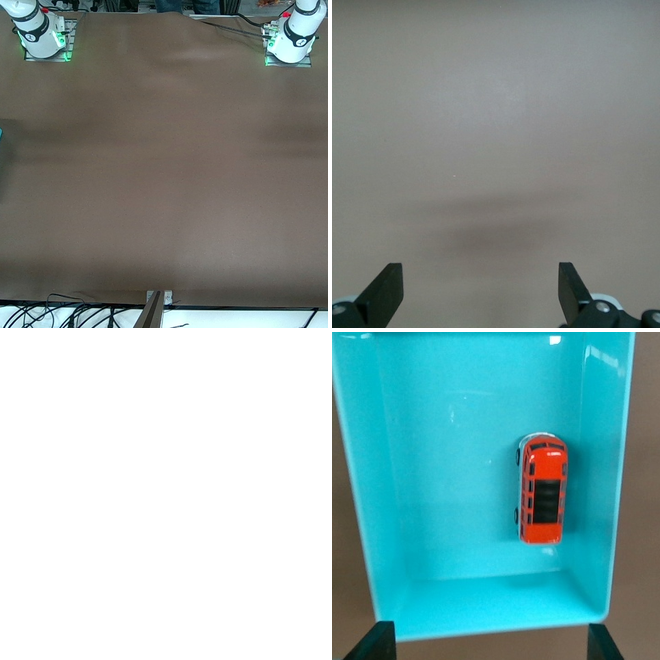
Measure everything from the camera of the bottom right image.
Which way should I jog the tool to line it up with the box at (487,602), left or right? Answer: left
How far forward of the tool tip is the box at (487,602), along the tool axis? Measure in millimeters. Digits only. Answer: 217
